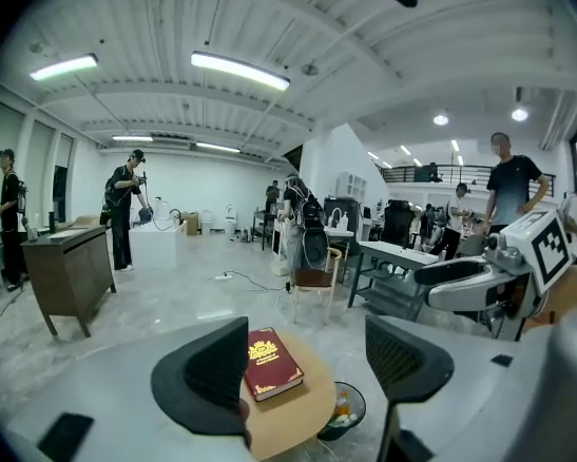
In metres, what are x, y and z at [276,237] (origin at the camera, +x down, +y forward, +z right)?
(0.128, 3.012, -0.221)

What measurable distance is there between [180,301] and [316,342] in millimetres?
1429

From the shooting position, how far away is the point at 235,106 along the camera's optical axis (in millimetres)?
2346

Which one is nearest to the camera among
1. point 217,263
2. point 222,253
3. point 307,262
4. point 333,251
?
point 333,251

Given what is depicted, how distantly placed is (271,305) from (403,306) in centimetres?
142.8

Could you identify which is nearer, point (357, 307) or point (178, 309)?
point (178, 309)

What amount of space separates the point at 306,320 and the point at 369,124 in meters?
6.128

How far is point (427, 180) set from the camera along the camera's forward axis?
5167 millimetres

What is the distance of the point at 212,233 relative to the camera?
5.217 m

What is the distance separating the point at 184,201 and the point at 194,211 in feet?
1.508

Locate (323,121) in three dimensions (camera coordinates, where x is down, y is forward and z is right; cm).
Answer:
(-206.7, 264.9, 60.2)

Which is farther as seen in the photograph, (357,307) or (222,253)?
(222,253)

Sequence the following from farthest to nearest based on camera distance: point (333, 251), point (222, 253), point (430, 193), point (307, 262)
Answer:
point (430, 193), point (222, 253), point (307, 262), point (333, 251)

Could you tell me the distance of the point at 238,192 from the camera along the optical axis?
555.5 centimetres

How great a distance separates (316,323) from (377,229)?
4361mm

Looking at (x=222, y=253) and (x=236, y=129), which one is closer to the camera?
(x=222, y=253)

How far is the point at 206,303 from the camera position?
1.498 metres

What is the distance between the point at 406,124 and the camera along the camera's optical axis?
4202mm

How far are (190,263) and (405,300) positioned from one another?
3.197 meters

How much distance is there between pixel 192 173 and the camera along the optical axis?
4.767 m

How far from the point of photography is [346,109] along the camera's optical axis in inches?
84.12

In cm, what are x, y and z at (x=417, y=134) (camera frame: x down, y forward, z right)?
(-364.0, 422.4, 450.9)

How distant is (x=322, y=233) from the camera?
5.777ft
